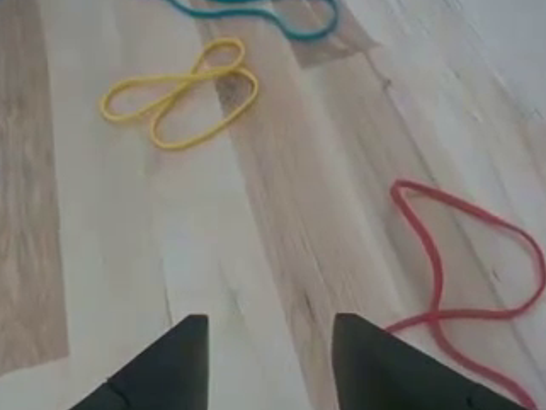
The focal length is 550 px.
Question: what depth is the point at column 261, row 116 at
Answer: around 0.269 meters

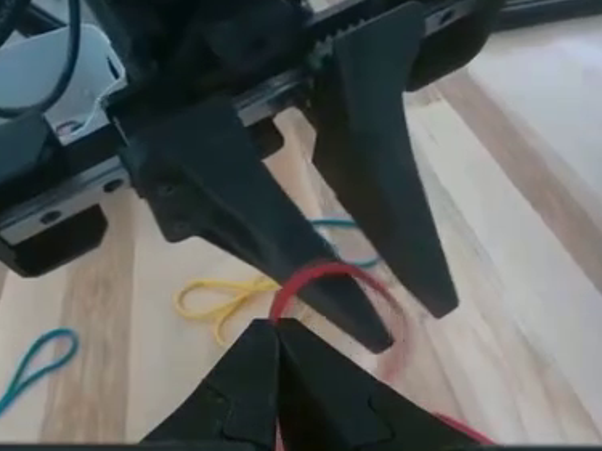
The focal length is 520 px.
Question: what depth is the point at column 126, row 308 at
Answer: around 0.307 meters

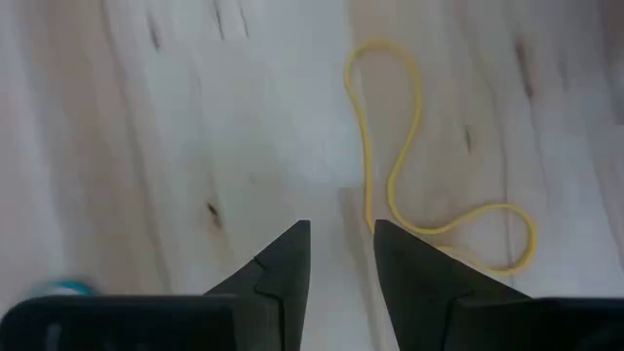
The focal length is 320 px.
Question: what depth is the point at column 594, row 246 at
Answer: around 0.155 meters

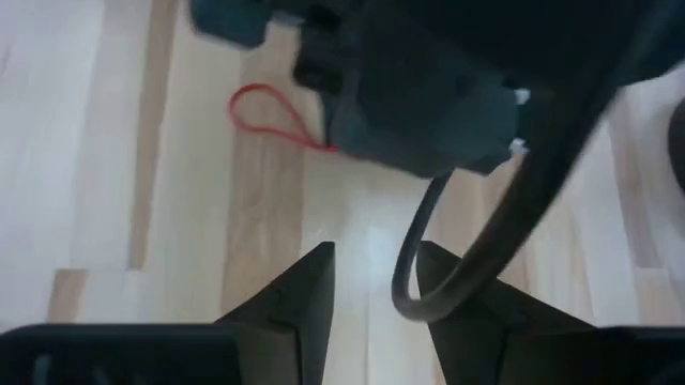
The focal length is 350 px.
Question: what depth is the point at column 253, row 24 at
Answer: around 0.147 meters

